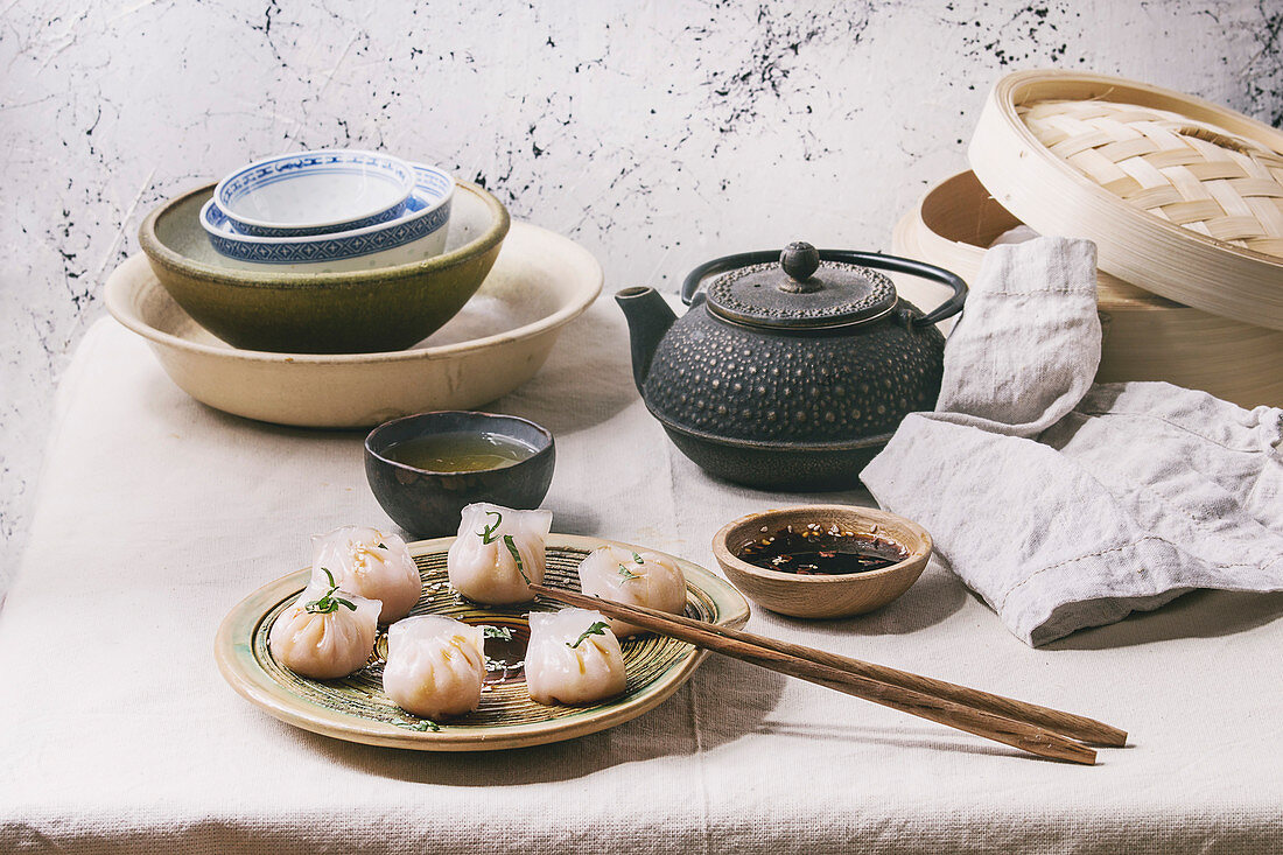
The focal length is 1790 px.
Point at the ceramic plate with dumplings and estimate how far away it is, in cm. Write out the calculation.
Pixel: (507, 685)
Edge pixels: (226, 677), (745, 619)
Size in the image = √((745 − 226)² + (677 − 619)²) = 522 px
Actual size ≈ 19.8 cm
Depth = focal length × actual size ÷ size in the image = 1790 × 19.8 ÷ 522 = 67.9 cm
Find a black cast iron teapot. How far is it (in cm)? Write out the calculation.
Pixel: (790, 364)
Edge pixels: (636, 379), (944, 343)
Size in the image = √((944 − 636)² + (379 − 343)²) = 310 px
Actual size ≈ 14.3 cm
Depth = focal length × actual size ÷ size in the image = 1790 × 14.3 ÷ 310 = 82.6 cm
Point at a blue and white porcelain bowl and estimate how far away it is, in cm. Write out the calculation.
Pixel: (344, 245)
Edge pixels: (218, 253), (449, 219)
Size in the image = √((449 − 218)² + (253 − 219)²) = 233 px
Actual size ≈ 11.8 cm
Depth = focal length × actual size ÷ size in the image = 1790 × 11.8 ÷ 233 = 90.7 cm
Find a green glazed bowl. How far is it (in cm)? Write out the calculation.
Pixel: (323, 294)
Edge pixels: (162, 284), (485, 277)
Size in the image = √((485 − 162)² + (284 − 277)²) = 323 px
Actual size ≈ 16.3 cm
Depth = focal length × actual size ÷ size in the image = 1790 × 16.3 ÷ 323 = 90.3 cm
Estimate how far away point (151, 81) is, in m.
1.11
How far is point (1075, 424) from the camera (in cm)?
84.4
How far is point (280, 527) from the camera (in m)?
0.83
